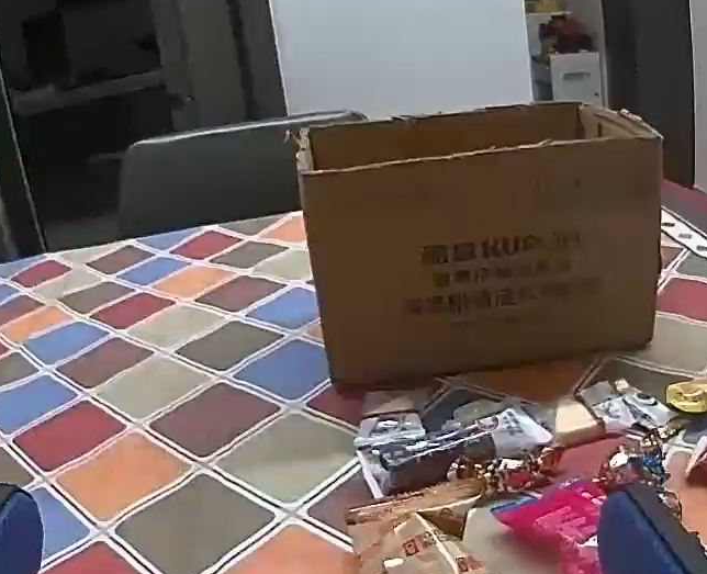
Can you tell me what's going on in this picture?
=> A cardboard box stands on a table with a diamond-patterned covering, with a pile of assorted small packets in front of it.
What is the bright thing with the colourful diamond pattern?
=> A tablecloth
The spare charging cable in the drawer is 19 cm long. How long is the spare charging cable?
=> The spare charging cable is 19 cm long.
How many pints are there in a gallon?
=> 8 pints
Work out which of the point at (x=698, y=394) and the pink packet at (x=564, y=535) is closer to the camera.
=> The pink packet.
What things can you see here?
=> A box, snack packets, a table, a chair
Which has the larger distance to the camera, the open cardboard box at (x=482, y=244) or the point at (x=279, y=268)?
=> The point at (x=279, y=268).
Which of these two is further from the camera: the point at (x=269, y=209), the point at (x=195, y=112)?
=> The point at (x=195, y=112).
